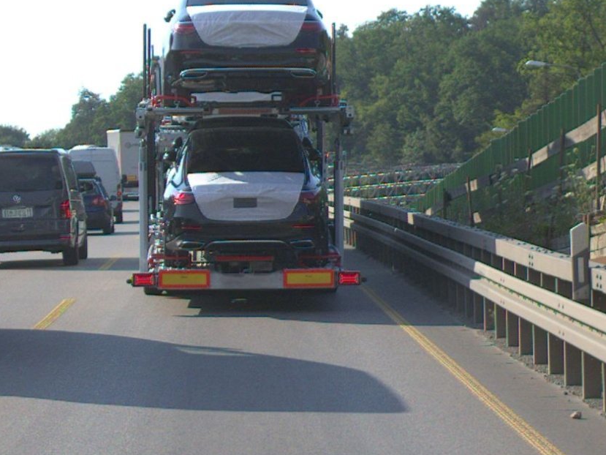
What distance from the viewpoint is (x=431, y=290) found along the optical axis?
3208 cm

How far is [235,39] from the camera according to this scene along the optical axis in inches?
1061

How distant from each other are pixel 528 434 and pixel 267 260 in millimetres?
13588

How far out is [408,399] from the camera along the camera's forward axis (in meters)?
17.7

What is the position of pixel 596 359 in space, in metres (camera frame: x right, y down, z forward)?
(2.19, 0.98, 18.69)

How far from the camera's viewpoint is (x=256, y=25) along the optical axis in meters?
26.9

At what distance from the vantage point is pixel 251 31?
26938 millimetres

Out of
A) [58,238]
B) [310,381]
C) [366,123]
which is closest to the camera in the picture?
[310,381]

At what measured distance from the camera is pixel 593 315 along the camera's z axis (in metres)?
17.6

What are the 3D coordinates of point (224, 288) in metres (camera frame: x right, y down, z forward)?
(-0.85, 0.65, 27.00)

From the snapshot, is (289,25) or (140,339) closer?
(140,339)

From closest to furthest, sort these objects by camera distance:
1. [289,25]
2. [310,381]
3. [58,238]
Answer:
[310,381] → [289,25] → [58,238]

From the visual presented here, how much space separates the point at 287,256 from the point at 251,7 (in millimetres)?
3211

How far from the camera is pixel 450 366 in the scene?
20563 mm

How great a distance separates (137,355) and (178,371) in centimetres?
177

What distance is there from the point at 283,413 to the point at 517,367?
4422mm

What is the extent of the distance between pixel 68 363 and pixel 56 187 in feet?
67.8

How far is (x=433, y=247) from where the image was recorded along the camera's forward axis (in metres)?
33.5

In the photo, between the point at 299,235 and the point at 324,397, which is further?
the point at 299,235

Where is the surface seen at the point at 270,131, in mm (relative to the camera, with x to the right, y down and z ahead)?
(-383, -1123, 29478)

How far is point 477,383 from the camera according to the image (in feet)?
62.5

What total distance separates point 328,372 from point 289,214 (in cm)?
715
